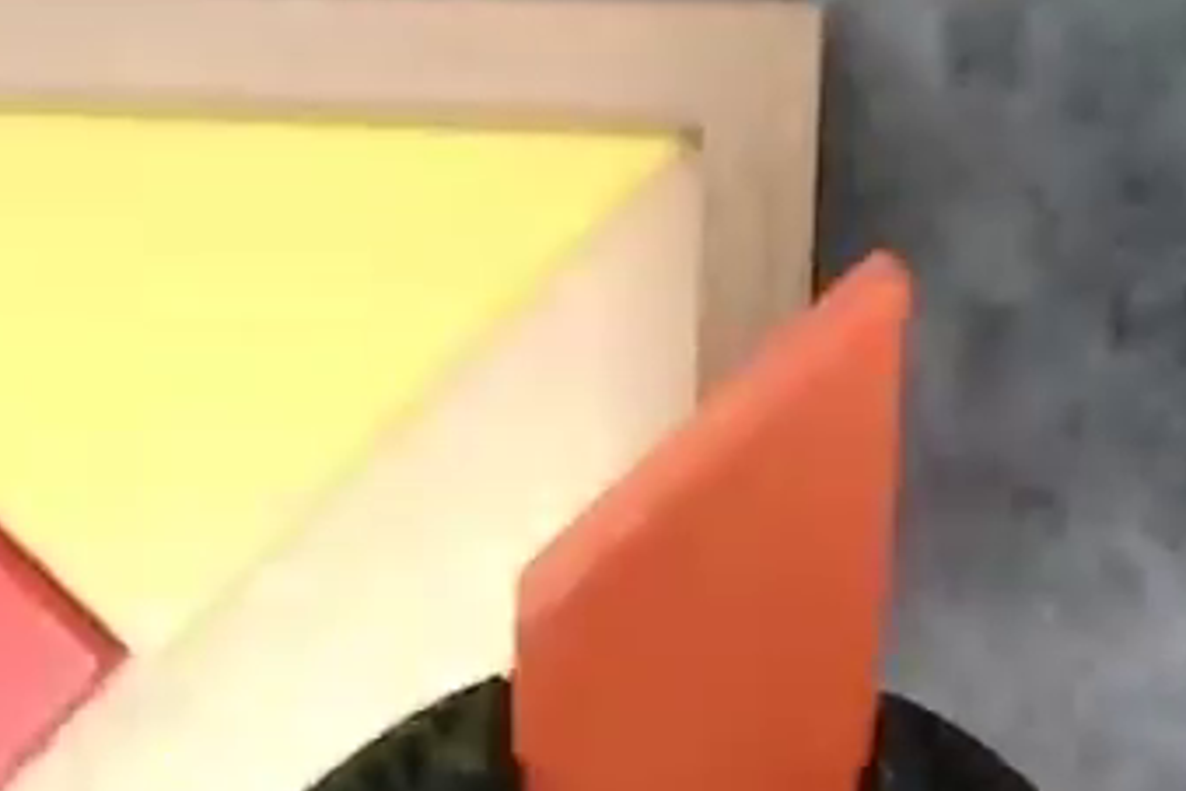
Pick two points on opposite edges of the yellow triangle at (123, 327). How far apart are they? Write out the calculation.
Actual size ≈ 4.8 cm
Edge pixels: (114, 631), (131, 109)
Size in pixels = √((131 - 114)² + (631 - 109)²) = 522 px
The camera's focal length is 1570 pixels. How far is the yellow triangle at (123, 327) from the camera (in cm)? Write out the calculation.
Depth = focal length · actual size / size in pixels = 1570 · 4.8 / 522 = 14.4 cm
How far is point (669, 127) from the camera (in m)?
0.134
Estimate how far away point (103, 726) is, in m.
0.155
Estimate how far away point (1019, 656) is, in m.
0.151
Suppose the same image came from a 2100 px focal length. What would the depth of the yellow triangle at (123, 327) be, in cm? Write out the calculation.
Depth = focal length · actual size / size in pixels = 2100 · 4.8 / 522 = 19.3 cm
